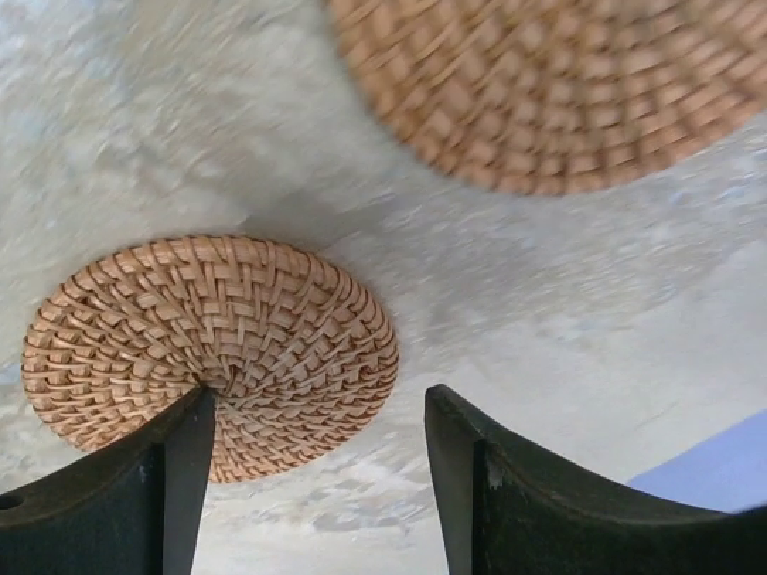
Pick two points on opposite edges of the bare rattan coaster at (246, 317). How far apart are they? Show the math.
Physical span ≈ 9.5 cm
Edge pixels: (39, 313), (387, 395)
Span in the image = √((387 - 39)² + (395 - 313)²) = 358 px
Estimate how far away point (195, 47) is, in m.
0.09
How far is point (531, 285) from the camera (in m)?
0.15
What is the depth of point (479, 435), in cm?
10.4
